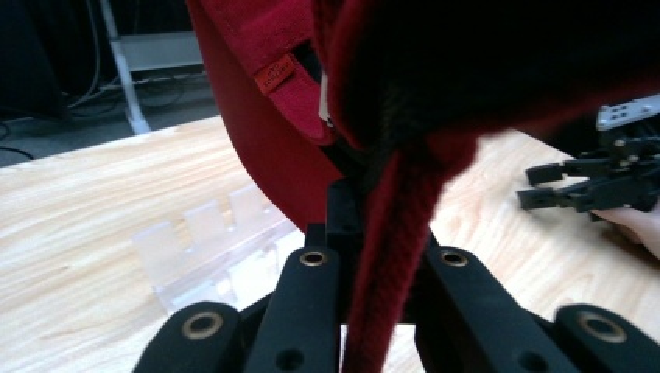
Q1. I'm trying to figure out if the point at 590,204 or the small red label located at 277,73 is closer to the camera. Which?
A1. the small red label located at 277,73

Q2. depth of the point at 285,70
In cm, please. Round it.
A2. 15 centimeters

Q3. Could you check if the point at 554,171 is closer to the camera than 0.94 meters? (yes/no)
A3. yes

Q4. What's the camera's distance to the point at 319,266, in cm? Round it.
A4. 7 centimeters

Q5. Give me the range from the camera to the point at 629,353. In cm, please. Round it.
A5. 5 centimeters

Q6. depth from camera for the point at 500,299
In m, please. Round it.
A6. 0.06 meters

